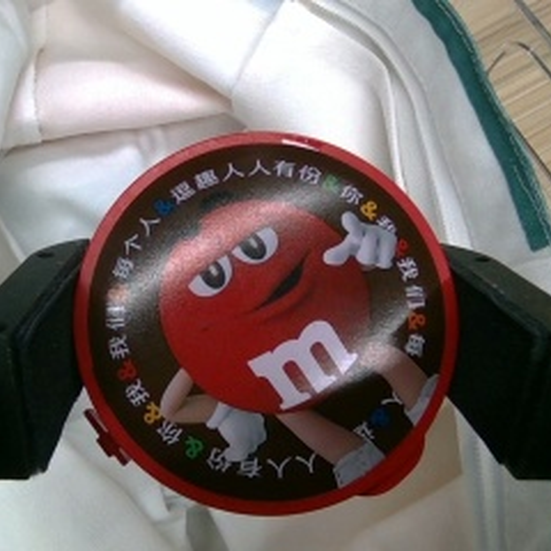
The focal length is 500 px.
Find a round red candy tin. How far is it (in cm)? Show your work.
Pixel: (267, 329)
Edge pixels: (76, 323), (455, 323)
Span in the image = 455 - 76 = 379 px
Real span ≈ 6.4 cm
Depth = focal length × real span / span in the image = 500 × 6.4 / 379 = 8.4 cm
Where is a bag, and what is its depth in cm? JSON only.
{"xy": [8, 106], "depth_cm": 21.0}
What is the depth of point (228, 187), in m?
0.085
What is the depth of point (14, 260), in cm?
22.1
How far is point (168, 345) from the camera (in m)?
0.083
